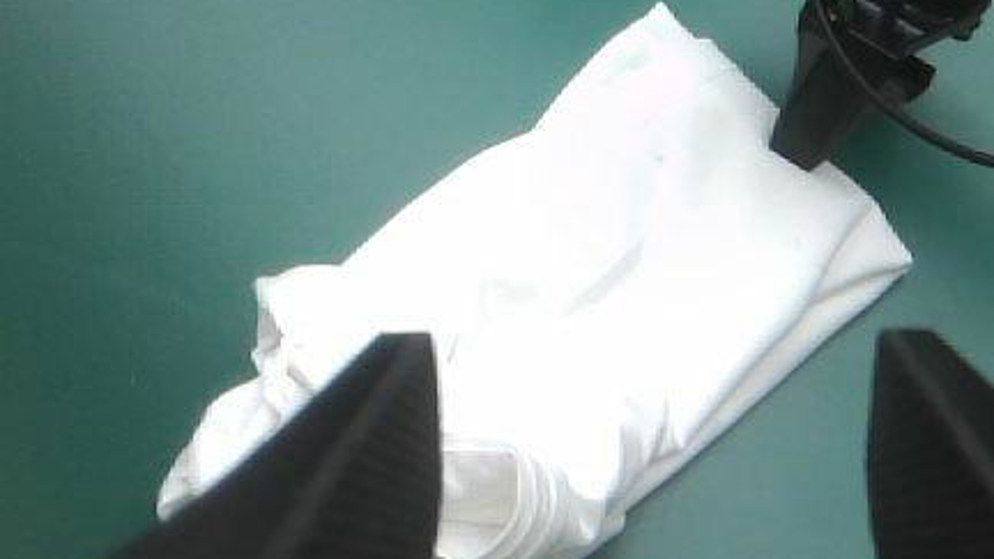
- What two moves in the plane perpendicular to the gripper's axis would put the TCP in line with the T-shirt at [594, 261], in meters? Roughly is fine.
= left by 0.02, then down by 0.15
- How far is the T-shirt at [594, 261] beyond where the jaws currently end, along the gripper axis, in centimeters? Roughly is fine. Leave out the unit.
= 32
